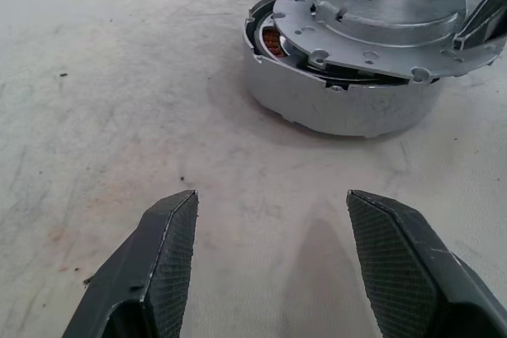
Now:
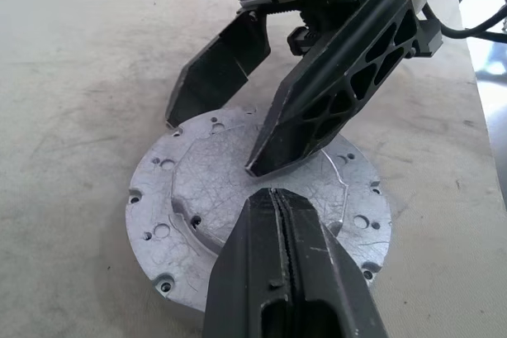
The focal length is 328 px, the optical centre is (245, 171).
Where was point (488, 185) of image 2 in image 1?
out of view
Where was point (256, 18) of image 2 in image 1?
out of view
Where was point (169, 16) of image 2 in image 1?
out of view
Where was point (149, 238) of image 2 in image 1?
moved
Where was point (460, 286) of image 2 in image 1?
out of view
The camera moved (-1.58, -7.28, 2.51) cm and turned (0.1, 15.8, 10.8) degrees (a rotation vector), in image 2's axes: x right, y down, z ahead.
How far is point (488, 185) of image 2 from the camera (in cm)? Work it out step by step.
Same point in image 1: out of view, so can't triangulate
Depth ≈ 16.0 cm
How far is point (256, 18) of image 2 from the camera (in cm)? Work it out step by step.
Same point in image 1: out of view, so can't triangulate
Depth ≈ 16.6 cm
